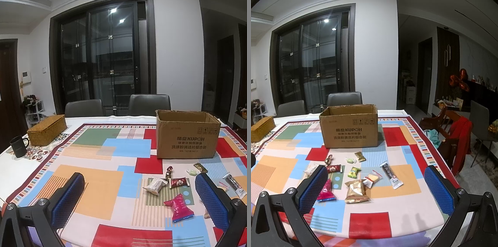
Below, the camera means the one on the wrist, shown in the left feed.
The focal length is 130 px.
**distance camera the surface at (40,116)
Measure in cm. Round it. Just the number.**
195

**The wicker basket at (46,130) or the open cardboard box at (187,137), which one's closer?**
open cardboard box

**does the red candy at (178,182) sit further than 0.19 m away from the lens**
yes

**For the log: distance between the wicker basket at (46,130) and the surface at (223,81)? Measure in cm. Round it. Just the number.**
366

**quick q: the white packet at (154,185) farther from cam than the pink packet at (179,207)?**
yes

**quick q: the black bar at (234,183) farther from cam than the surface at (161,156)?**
no

